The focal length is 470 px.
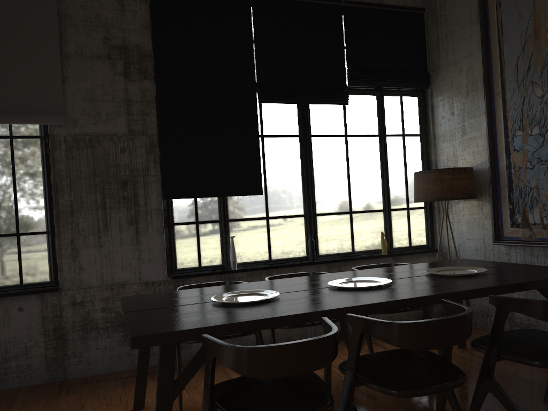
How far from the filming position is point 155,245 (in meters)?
5.43

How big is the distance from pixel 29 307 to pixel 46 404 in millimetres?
1083

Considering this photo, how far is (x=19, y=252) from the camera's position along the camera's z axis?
505 cm

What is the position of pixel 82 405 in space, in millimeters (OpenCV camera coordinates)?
(-1752, 1690, 4344)

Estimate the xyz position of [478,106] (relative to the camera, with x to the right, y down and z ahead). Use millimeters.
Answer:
(2560, -1433, 5931)

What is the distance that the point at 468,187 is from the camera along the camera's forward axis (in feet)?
18.7

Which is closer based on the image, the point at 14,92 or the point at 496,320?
the point at 496,320

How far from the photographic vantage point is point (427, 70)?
6733mm

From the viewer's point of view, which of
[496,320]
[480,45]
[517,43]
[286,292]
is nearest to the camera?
[496,320]

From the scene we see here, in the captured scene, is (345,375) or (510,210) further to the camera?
(510,210)

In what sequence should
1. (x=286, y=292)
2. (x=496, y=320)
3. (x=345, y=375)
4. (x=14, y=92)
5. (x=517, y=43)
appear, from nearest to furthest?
(x=345, y=375), (x=496, y=320), (x=286, y=292), (x=14, y=92), (x=517, y=43)

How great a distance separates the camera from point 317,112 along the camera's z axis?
6.25 m

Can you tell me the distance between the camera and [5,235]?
501cm

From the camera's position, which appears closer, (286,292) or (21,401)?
(286,292)

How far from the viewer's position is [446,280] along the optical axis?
3887 millimetres

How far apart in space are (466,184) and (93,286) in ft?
14.6

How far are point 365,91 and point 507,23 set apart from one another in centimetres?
183

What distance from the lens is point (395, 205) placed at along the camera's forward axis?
6634mm

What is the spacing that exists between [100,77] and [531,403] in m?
5.21

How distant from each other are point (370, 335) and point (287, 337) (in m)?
1.44

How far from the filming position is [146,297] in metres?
4.03

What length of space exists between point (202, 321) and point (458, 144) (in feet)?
15.6

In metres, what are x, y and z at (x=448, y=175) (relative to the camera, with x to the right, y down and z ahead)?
(2.08, -0.54, 5.67)
